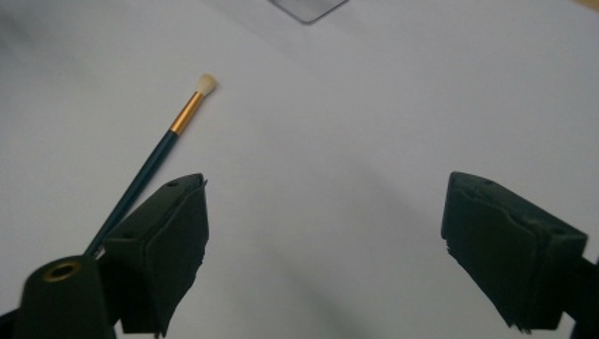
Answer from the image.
Say the depth of pixel 570,30. Use meters. Number only.
Answer: 0.261
Depth reading at pixel 113,45 (meters)? Number only.
Answer: 0.241
Could you check if pixel 228,36 is closer to the camera than 0.1 meters? Return a boolean.
Answer: False
How far does the camera sit from pixel 221,167 (meters)? Number only.
Answer: 0.194
Work out whether pixel 105,91 or pixel 40,175 is the more distant one.
Answer: pixel 105,91
Tell me if pixel 304,154 is beyond 0.1 meters from the camera. Return a boolean.
Answer: True
